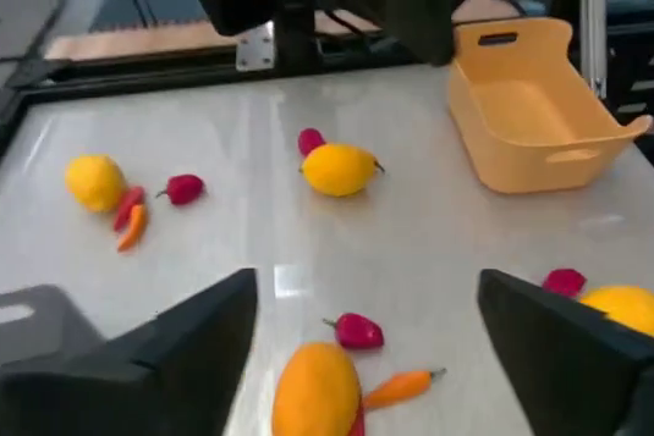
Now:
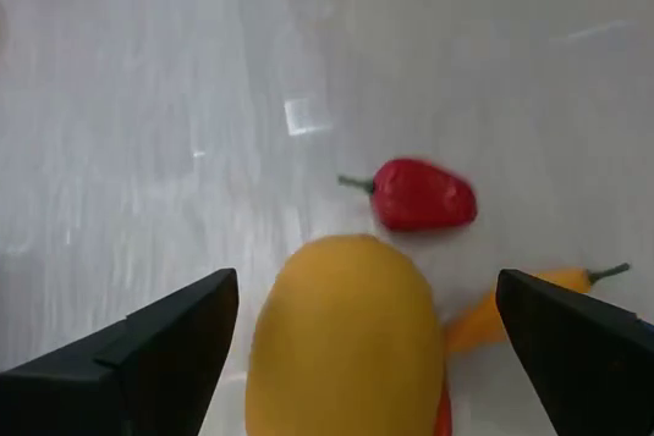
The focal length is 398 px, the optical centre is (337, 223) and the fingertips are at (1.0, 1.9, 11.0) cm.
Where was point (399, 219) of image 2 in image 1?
[347, 341]
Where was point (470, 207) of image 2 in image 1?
[381, 338]
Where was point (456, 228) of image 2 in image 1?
[374, 349]
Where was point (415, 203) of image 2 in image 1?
[354, 334]
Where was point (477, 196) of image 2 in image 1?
[384, 334]
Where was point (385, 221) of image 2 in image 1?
[340, 342]
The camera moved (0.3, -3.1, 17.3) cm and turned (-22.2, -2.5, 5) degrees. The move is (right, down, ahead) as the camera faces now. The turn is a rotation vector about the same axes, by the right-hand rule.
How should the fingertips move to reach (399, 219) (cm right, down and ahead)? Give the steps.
Match in image 1: (347, 341)
Lens distortion: small
With the camera's turn undone = (347, 341) rotated by (22.2, 2.5, -5) degrees = (367, 182)
Disparity in y = 182 - 219 = -37 px
Pixels from centre = 182 - 223 = -41 px
Depth = (focal length × move down - pixels from centre × move ahead) / disparity = (398 × (-3.1) - (-41) × 17.3) / (-37) = (-1233.8 - (-709.3)) / (-37) = -524.5 / (-37) = 14.2 cm
Right of the camera = (x - centre x) × depth / focal length = (399 - 337) × 14.2 / 398 = 2.2 cm
Down from the camera = (y - centre y) × depth / focal length = (219 - 223) × 14.2 / 398 = -0.1 cm
Offset = (right, down, depth) - fingertips = (2.2, -0.1, 14.2) - (1.0, 1.9, 11.0) = (1.2, -2.0, 3.2) cm
Between the fingers? no
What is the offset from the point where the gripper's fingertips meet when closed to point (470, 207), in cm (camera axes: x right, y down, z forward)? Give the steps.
Match in image 1: (381, 338)
Lens distortion: small
With the camera's turn undone = (381, 338) rotated by (22.2, 2.5, -5) degrees = (400, 176)
Disparity in x = 400 - 470 = -70 px
Pixels from centre = 400 - 337 = 63 px
Depth = (focal length × move right - pixels from centre × move ahead) / disparity = (398 × 0.3 - 63 × 17.3) / (-70) = (119.4 - 1089.9) / (-70) = -970.5 / (-70) = 13.9 cm
Right of the camera = (x - centre x) × depth / focal length = (470 - 337) × 13.9 / 398 = 4.6 cm
Down from the camera = (y - centre y) × depth / focal length = (207 - 223) × 13.9 / 398 = -0.6 cm
Offset = (right, down, depth) - fingertips = (4.6, -0.6, 13.9) - (1.0, 1.9, 11.0) = (3.6, -2.5, 2.9) cm
Between the fingers? no
